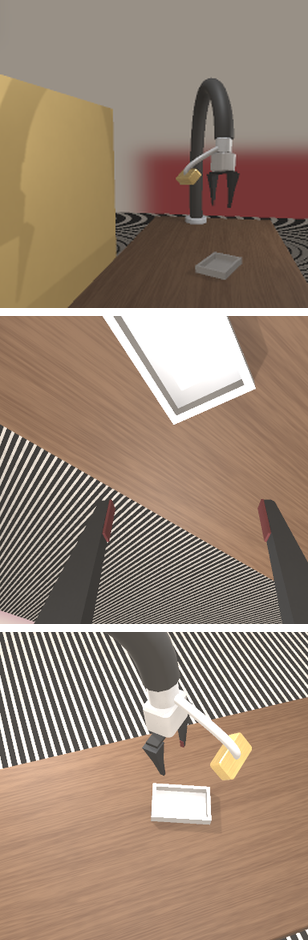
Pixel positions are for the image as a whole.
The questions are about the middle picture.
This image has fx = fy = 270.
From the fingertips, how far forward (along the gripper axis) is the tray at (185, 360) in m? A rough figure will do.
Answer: about 0.16 m
